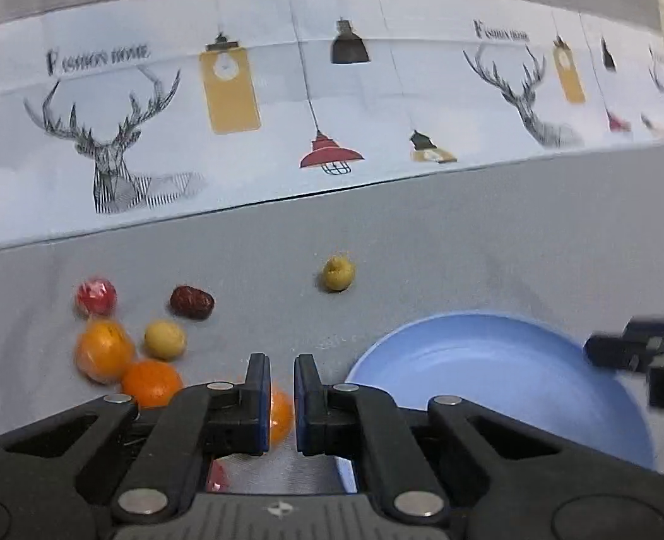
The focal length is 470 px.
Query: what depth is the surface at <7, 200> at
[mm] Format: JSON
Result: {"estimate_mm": 419}
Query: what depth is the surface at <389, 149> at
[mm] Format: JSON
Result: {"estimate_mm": 579}
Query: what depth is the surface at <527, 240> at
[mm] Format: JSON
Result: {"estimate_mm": 448}
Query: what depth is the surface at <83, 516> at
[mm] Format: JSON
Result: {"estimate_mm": 52}
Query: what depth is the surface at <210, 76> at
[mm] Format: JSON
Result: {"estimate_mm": 520}
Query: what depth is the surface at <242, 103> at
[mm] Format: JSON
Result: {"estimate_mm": 534}
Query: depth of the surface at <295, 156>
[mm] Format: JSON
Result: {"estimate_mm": 542}
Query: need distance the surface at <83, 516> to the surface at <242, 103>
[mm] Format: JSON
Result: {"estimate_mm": 541}
